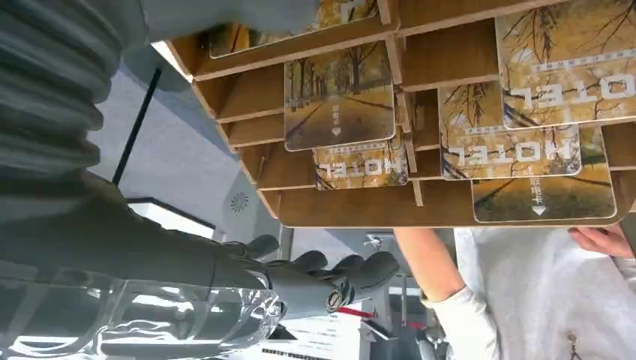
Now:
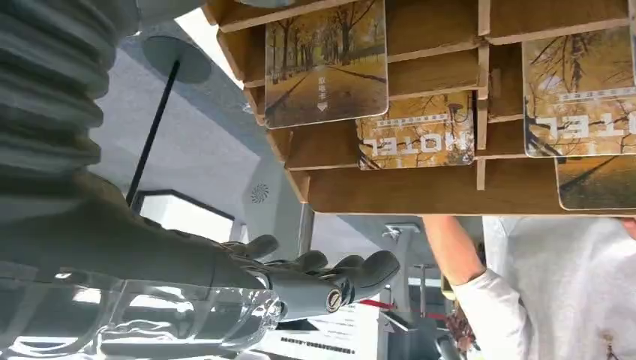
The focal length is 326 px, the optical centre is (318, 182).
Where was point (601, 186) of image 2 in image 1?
[505, 202]
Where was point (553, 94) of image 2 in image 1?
[460, 128]
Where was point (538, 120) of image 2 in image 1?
[450, 149]
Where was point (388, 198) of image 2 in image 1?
[342, 211]
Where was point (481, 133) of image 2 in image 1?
[411, 159]
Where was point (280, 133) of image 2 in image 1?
[246, 153]
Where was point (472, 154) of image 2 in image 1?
[406, 176]
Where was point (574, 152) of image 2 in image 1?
[477, 176]
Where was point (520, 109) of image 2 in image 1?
[437, 140]
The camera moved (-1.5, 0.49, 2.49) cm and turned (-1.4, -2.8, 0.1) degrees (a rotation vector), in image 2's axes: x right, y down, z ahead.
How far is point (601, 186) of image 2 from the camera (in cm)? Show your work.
Match in image 1: (505, 202)
Lens distortion: small
Without the rotation = (505, 202) rotated by (1.4, 2.8, -0.1) degrees = (527, 194)
Parallax in x = 527 - 601 = -74 px
Pixels from centre = 527 - 318 = 209 px
Depth = (focal length * move right - pixels from centre * move ahead) / parallax = (326 * (-1.5) - 209 * 2.49) / (-74) = (-489 - 520.41) / (-74) = -1009.41 / (-74) = 13.6 cm
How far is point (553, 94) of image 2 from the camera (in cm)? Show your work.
Match in image 1: (460, 128)
Lens distortion: small
Without the rotation = (460, 128) rotated by (1.4, 2.8, -0.1) degrees = (480, 118)
Parallax in x = 480 - 553 = -73 px
Pixels from centre = 480 - 318 = 162 px
Depth = (focal length * move right - pixels from centre * move ahead) / parallax = (326 * (-1.5) - 162 * 2.49) / (-73) = (-489 - 403.38) / (-73) = -892.38 / (-73) = 12.2 cm
